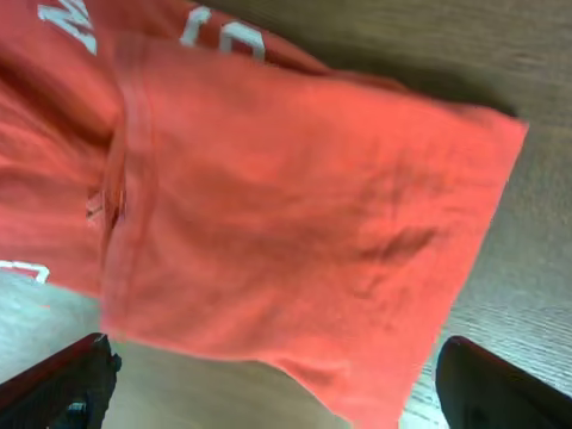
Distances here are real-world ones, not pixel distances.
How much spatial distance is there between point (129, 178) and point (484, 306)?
0.698ft

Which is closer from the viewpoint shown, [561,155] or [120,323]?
[561,155]

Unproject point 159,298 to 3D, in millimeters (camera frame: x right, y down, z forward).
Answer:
(-77, 51, 234)

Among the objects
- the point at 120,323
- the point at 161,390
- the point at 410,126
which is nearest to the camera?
the point at 410,126

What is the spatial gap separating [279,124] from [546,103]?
13.3cm

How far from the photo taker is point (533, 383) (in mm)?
69

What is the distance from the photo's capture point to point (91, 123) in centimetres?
23.4

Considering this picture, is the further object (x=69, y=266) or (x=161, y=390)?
(x=161, y=390)

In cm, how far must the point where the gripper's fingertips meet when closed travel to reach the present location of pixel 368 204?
13.0

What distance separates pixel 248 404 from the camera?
10.15 inches

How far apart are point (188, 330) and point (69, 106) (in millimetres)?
156

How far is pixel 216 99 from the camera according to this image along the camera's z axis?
7.93 inches

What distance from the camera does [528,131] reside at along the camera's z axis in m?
0.197

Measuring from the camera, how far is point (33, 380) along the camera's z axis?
66 millimetres

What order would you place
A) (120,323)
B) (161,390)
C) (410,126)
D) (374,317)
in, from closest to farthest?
(410,126), (374,317), (120,323), (161,390)

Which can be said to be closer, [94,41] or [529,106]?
[529,106]

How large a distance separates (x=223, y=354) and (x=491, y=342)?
6.11 inches

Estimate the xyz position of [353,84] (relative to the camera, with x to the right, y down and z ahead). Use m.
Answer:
(0.034, -0.065, 0.195)

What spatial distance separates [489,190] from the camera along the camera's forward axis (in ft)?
0.647

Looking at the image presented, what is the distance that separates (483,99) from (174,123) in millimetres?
162

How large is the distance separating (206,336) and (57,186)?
0.134 meters

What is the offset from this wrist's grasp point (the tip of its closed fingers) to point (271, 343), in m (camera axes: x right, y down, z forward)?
(-0.006, 0.042, 0.134)

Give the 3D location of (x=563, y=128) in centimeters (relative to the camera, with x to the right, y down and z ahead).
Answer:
(13.7, -4.3, 19.3)

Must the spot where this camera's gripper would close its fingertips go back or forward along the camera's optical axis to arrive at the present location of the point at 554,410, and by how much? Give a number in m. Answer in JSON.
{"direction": "back", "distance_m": 0.034}

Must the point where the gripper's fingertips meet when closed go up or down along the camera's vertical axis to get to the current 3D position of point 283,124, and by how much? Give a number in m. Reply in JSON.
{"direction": "up", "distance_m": 0.082}

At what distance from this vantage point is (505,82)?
0.195 m

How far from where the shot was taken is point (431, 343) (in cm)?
22.1
